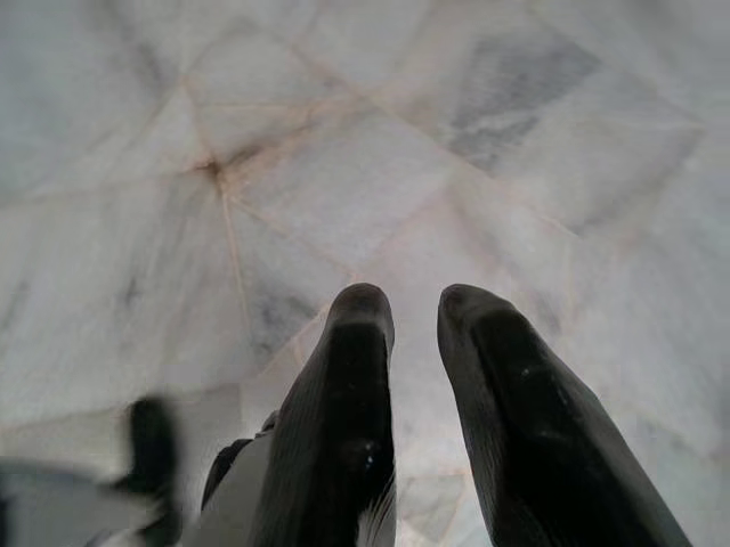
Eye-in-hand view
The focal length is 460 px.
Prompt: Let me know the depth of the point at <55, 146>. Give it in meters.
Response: 0.76

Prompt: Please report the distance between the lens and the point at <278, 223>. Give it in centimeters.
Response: 68

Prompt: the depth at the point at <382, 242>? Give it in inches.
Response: 26

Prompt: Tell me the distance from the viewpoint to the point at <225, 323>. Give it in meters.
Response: 0.66

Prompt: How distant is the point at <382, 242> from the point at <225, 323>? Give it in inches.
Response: 10

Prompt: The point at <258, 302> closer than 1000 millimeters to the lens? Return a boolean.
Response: true

